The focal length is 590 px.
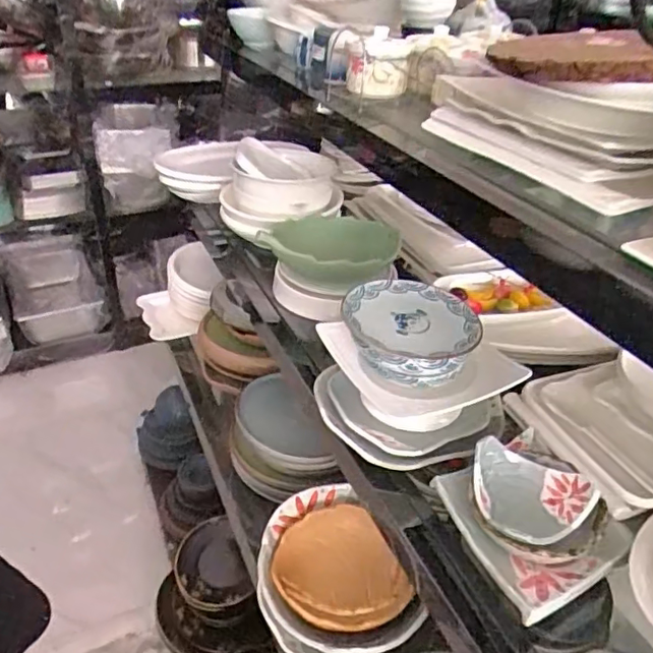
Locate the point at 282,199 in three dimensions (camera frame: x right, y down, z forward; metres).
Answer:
(-0.086, -0.245, 1.132)

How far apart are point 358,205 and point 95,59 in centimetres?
164.6

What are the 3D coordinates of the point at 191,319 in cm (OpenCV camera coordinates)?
(-35.5, -1.8, 153.4)

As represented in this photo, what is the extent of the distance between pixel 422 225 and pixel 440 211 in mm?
524

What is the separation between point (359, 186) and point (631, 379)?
29.84 inches

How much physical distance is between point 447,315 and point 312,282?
337 mm

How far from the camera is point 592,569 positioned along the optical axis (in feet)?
1.990

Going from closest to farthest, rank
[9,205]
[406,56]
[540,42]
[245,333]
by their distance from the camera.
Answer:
[540,42], [406,56], [245,333], [9,205]

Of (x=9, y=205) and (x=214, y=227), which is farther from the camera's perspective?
(x=9, y=205)

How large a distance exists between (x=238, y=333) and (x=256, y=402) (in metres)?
0.155

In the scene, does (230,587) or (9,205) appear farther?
(9,205)

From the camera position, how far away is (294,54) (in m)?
1.060

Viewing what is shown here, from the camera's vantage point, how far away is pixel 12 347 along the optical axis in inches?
91.41

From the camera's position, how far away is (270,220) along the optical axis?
1134 millimetres

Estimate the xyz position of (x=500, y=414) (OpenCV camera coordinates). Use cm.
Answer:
(23.2, 11.7, 79.0)

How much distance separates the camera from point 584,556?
608mm

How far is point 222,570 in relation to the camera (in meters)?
1.344

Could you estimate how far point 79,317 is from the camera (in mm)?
2459

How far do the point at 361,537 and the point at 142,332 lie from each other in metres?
1.790

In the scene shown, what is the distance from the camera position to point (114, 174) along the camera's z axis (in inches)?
88.73

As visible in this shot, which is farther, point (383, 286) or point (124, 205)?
point (124, 205)

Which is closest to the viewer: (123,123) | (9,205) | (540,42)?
(540,42)

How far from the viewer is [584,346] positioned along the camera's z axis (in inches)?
32.49
